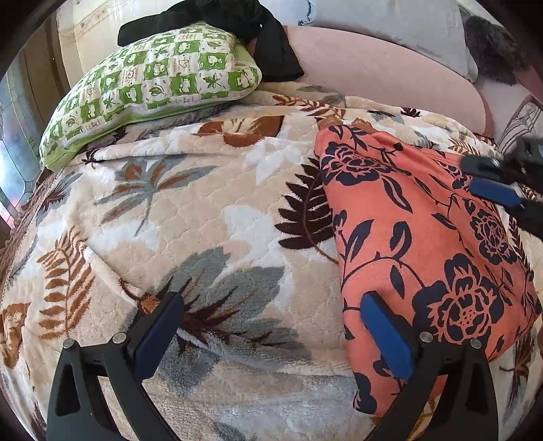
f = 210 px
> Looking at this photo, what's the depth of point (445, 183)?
170mm.
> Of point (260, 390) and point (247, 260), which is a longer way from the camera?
Point (247, 260).
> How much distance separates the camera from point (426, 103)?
329mm.
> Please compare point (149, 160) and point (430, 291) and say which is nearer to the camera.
Point (430, 291).
